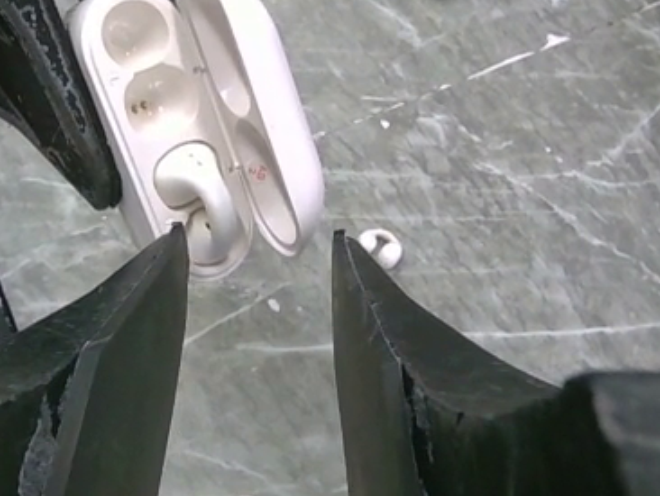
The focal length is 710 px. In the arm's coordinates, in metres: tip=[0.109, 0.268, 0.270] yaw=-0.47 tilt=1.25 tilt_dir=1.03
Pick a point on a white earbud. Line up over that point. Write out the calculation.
White earbud: at (188, 175)
Where the gripper would land: (252, 255)
Offset right in the picture ≈ -0.015 m
Offset up in the picture ≈ 0.014 m
Picture right, in the arm's axes = (cos(yaw), sin(yaw)) = (cos(-0.47), sin(-0.47)) = (0.892, -0.453)
Picture up, in the arm's axes = (-sin(yaw), cos(yaw)) = (0.453, 0.892)
Move = offset right × picture right + offset up × picture up = -0.015 × (0.892, -0.453) + 0.014 × (0.453, 0.892) = (-0.007, 0.019) m
Target = tip + move = (0.109, 0.268) + (-0.007, 0.019) = (0.102, 0.287) m
Distance to move = √((-0.007)² + 0.019²) = 0.02025 m
Lined up already (within 0.02 m)? 0.02025 ≥ 0.02, so no
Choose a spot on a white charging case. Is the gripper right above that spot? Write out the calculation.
White charging case: at (188, 69)
Where the gripper would land: (252, 255)
Offset right in the picture ≈ -0.016 m
Offset up in the picture ≈ 0.037 m
Picture right, in the arm's axes = (cos(yaw), sin(yaw)) = (cos(-0.47), sin(-0.47)) = (0.892, -0.453)
Picture up, in the arm's axes = (-sin(yaw), cos(yaw)) = (0.453, 0.892)
Move = offset right × picture right + offset up × picture up = -0.016 × (0.892, -0.453) + 0.037 × (0.453, 0.892) = (0.002, 0.040) m
Target = tip + move = (0.109, 0.268) + (0.002, 0.040) = (0.111, 0.308) m
Distance to move = √(0.002² + 0.040²) = 0.040 m
Lined up (within 0.02 m)? 0.040 ≥ 0.02, so no
